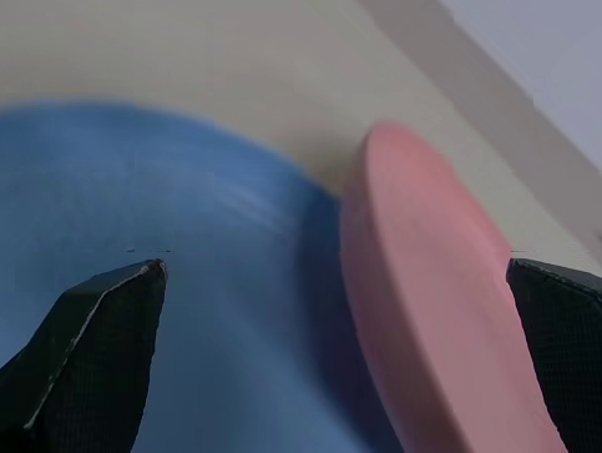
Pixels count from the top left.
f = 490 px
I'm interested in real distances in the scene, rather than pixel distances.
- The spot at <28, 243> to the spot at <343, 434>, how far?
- 4.0 in
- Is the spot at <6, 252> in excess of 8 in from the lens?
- No
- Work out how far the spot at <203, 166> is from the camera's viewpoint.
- 6.6 in
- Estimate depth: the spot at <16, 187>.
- 5.0 in
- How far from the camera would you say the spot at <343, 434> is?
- 5.7 in
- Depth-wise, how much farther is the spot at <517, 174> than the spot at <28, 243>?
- 11.0 in
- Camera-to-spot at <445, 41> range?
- 18.8 in
